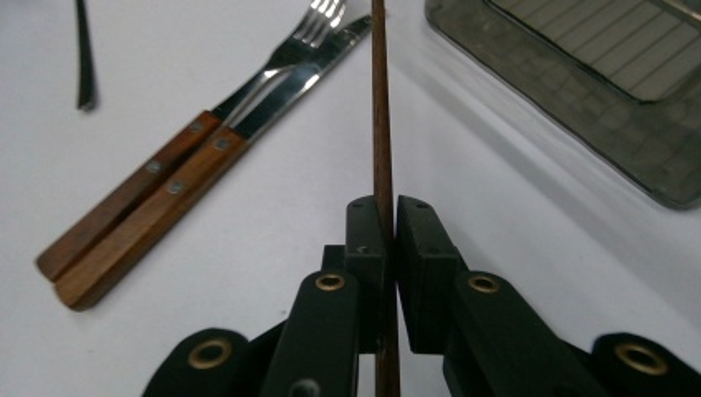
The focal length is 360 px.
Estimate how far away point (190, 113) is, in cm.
18.6
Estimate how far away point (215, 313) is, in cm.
13.9
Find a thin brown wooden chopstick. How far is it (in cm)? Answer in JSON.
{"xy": [386, 379], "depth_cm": 7.7}
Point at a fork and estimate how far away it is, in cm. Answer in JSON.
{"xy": [81, 237], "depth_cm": 14.8}
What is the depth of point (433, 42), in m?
0.187
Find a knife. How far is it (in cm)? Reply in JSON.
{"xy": [88, 278], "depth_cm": 14.1}
